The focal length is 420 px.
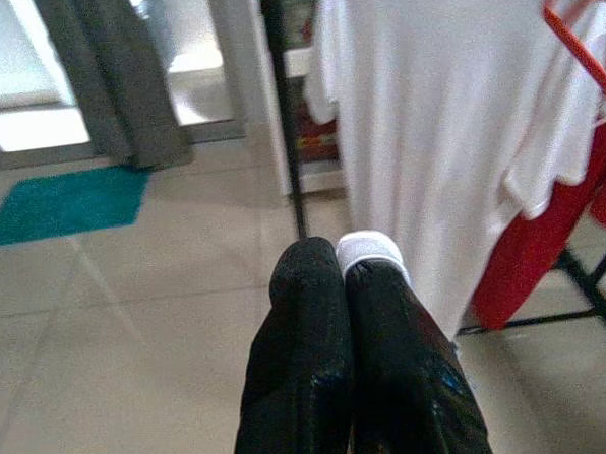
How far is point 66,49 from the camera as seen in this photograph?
1.099 m

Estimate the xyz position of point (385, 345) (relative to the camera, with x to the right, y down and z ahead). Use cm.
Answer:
(1.2, 1.8, 6.2)

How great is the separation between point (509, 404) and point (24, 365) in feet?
3.569

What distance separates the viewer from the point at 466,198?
0.602 metres

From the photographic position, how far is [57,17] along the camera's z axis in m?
1.047

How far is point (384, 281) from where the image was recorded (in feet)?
0.241

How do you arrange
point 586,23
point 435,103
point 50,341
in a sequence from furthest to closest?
point 50,341 > point 435,103 > point 586,23

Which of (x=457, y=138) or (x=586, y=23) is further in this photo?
(x=457, y=138)

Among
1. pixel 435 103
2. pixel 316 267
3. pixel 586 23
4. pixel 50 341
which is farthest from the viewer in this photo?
pixel 50 341

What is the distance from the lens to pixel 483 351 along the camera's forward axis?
91.5cm

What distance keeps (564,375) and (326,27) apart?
0.844 metres

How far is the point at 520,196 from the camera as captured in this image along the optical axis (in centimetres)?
52.6

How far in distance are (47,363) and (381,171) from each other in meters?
0.886

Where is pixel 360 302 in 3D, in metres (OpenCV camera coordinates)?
(0.010, 0.013, 0.071)

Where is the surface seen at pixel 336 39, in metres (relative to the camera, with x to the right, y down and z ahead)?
(0.053, -0.296, 0.648)

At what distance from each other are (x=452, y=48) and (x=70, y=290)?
108.9 centimetres

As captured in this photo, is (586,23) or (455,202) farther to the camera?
(455,202)

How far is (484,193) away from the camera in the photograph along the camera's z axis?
22.86 inches

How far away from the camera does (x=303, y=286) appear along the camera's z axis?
0.071 meters

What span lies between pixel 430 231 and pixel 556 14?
338 millimetres

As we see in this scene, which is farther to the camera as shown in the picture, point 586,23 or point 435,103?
point 435,103

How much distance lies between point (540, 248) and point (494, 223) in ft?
0.344

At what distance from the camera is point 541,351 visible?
0.900 meters
